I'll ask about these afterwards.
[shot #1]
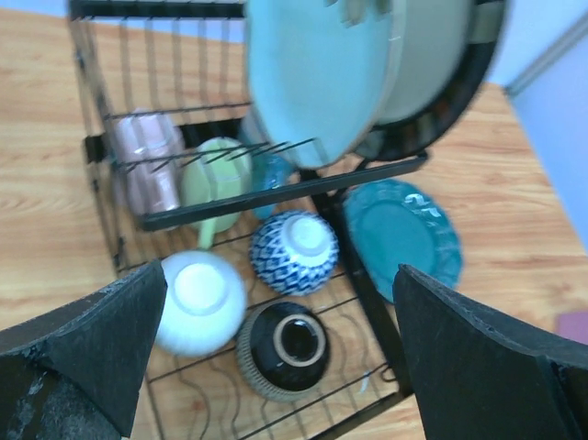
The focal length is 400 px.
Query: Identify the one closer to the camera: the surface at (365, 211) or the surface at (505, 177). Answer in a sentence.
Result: Of the surface at (365, 211) and the surface at (505, 177), the one in front from the camera's view is the surface at (365, 211).
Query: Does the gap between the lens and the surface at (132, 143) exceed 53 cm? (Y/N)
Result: N.
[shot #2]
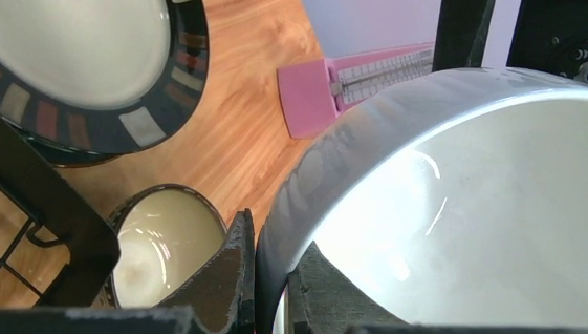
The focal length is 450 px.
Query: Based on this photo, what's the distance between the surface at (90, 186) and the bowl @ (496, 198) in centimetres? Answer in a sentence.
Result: Taking depth into account, the surface at (90, 186) and the bowl @ (496, 198) are 27.5 cm apart.
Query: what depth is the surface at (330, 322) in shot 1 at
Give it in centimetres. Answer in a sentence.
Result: The scene depth at the surface at (330, 322) in shot 1 is 50.3 cm.
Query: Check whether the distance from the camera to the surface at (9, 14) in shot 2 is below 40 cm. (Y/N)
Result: Y.
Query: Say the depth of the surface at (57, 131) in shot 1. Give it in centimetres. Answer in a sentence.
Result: The surface at (57, 131) in shot 1 lies at roughly 51.6 cm from the camera.
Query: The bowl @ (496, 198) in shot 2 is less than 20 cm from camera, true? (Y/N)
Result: Y.
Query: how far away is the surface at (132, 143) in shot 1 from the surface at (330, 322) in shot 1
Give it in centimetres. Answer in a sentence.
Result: The vector from the surface at (330, 322) in shot 1 to the surface at (132, 143) in shot 1 has a length of 31.3 cm.
